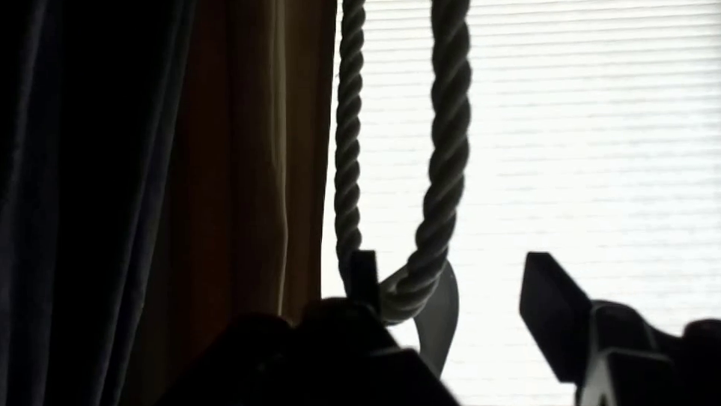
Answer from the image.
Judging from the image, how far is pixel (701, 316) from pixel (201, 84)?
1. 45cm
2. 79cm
2

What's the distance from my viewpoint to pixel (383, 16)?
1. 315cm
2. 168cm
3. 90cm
3

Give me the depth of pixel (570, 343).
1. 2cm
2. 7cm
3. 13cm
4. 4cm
3

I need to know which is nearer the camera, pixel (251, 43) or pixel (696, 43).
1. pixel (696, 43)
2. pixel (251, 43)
2

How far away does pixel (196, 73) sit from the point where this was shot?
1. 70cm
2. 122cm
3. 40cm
1

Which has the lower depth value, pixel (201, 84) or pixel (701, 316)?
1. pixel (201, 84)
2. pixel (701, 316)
1

